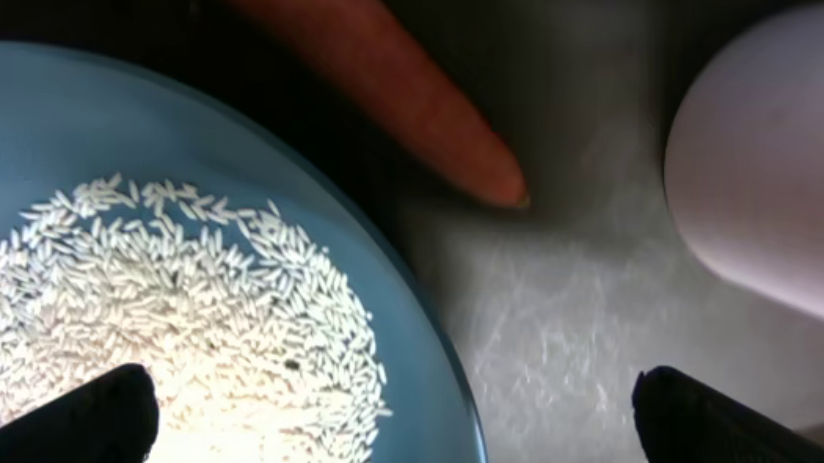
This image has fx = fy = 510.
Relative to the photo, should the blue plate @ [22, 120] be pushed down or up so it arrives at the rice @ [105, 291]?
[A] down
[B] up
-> A
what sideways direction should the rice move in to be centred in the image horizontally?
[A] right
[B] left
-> A
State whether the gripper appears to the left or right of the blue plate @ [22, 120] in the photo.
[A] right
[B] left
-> A
